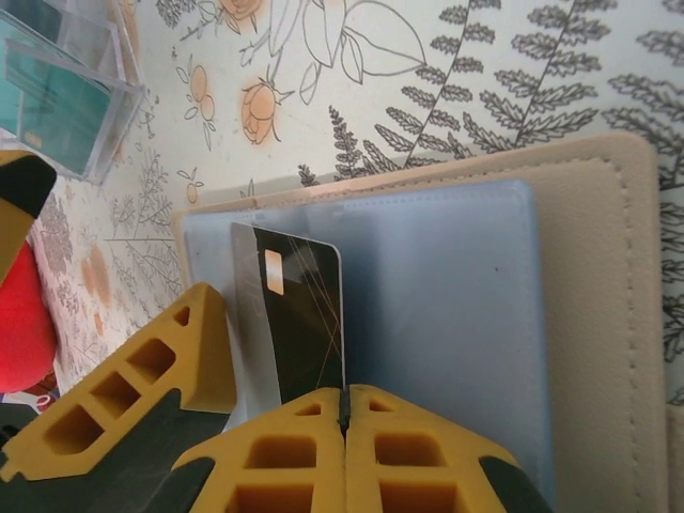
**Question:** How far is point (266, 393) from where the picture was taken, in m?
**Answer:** 0.131 metres

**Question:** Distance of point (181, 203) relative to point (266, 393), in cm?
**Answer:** 9.3 centimetres

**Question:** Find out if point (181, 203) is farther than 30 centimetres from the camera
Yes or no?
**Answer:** no

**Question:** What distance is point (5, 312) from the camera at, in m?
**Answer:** 0.479 metres

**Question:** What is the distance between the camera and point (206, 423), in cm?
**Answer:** 12.0 centimetres

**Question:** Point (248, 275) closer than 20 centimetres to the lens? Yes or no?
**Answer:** yes

